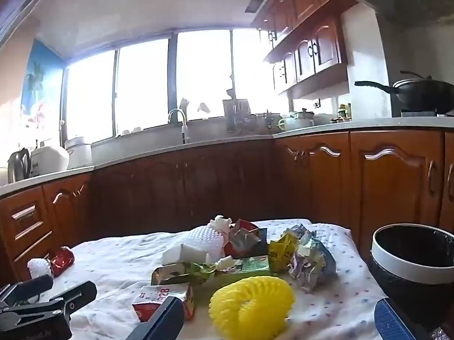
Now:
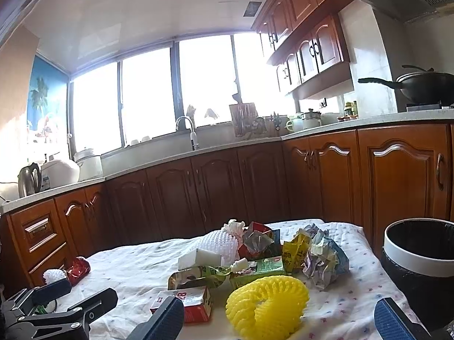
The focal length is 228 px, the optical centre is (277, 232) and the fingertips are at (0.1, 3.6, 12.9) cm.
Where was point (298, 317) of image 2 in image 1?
[282, 319]
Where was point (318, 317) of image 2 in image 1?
[302, 320]
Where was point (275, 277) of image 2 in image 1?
[260, 278]
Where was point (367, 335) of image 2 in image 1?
out of view
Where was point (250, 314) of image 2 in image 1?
[233, 314]
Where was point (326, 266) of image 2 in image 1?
[313, 268]
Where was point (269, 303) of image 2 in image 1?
[253, 303]
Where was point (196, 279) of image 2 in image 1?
[180, 276]
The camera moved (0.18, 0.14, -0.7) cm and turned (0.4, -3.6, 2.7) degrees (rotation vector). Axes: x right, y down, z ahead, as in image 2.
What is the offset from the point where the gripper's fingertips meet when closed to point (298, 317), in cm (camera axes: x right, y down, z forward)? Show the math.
Match in image 1: (282, 319)
Lens distortion: small
Without the rotation = (282, 319) rotated by (-0.4, 3.6, -2.7) degrees = (301, 321)
Disparity in y = 321 − 317 = 4 px, too small to triangulate
Depth by eye ≈ 24.6 cm
Right of the camera ≈ 2.3 cm
Down from the camera ≈ 9.6 cm
From the fingertips = (right, down, depth) − fingertips = (2.3, 9.6, 24.6) − (0.1, 3.6, 12.9) = (2.2, 6.0, 11.7) cm
Between the fingers? no
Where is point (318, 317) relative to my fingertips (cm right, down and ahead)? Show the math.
Match in image 1: (302, 320)
Lens distortion: small
Without the rotation = (302, 320) rotated by (-0.4, 3.6, -2.7) degrees = (321, 321)
Disparity in y = 321 − 317 = 4 px, too small to triangulate
Depth by eye ≈ 25.3 cm
Right of the camera ≈ 4.8 cm
Down from the camera ≈ 10.0 cm
From the fingertips = (right, down, depth) − fingertips = (4.8, 10.0, 25.3) − (0.1, 3.6, 12.9) = (4.7, 6.4, 12.4) cm
Between the fingers? no
